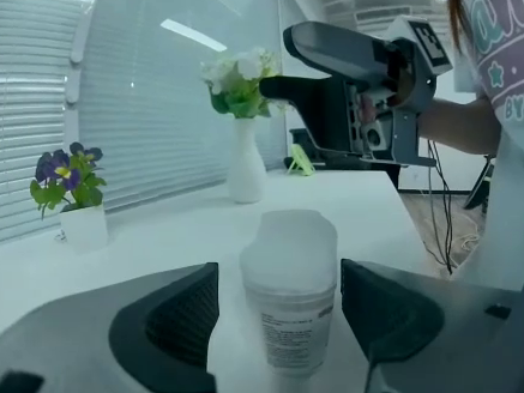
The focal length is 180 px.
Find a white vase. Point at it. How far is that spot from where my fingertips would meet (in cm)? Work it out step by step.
Where the fingertips would meet: at (290, 258), depth: about 11.0 cm
White vase: at (246, 179), depth: about 41.6 cm
Ahead = object depth - fingertip depth = 41.6 - 11.0 = 30.6 cm
Right of the fingertips: about -8.3 cm
Down from the fingertips: about -4.6 cm
Total distance = sqrt(ahead^2 + right^2 + down^2) = sqrt(30.6^2 + (-8.3)^2 + (-4.6)^2) = 32.0 cm
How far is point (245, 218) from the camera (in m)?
0.331
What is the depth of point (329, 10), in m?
2.328
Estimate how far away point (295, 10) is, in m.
1.364
